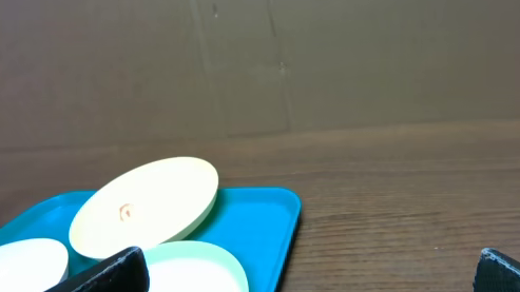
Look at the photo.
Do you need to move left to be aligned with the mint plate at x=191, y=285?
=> yes
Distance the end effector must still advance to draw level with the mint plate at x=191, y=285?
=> 17.2 centimeters
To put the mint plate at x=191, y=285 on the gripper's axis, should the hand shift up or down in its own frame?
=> down
